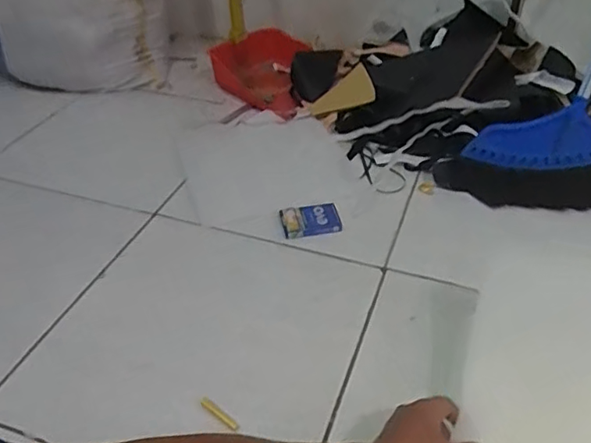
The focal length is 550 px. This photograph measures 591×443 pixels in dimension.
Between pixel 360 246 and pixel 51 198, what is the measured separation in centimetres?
54.9

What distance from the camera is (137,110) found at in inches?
46.75

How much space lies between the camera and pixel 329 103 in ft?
3.781

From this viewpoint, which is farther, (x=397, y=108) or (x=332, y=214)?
(x=397, y=108)

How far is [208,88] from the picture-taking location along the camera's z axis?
1.232m

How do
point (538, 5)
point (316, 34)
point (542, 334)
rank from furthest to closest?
point (316, 34) > point (538, 5) > point (542, 334)

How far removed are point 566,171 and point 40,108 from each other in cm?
110.9

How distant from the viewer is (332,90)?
1.176 metres

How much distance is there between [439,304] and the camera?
2.478ft

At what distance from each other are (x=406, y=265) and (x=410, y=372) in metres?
0.183

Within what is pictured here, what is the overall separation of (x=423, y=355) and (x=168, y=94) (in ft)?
2.864

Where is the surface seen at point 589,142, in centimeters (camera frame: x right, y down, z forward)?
(48.1, -13.0, 89.1)

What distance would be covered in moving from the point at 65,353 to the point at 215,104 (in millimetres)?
657

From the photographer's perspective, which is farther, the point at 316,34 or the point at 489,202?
the point at 316,34

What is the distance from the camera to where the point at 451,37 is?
123.9 centimetres

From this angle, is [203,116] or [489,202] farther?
[203,116]

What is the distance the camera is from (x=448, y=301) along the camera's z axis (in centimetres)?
75.6

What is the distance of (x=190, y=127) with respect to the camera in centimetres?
112.5

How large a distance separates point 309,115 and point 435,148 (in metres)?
0.262

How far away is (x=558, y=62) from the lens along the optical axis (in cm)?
110.3

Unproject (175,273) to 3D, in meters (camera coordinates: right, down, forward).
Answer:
(-0.185, 0.080, 0.858)

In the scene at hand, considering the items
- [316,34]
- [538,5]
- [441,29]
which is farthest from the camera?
[316,34]

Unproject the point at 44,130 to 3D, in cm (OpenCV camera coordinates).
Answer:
(-51.1, -18.6, 114.0)
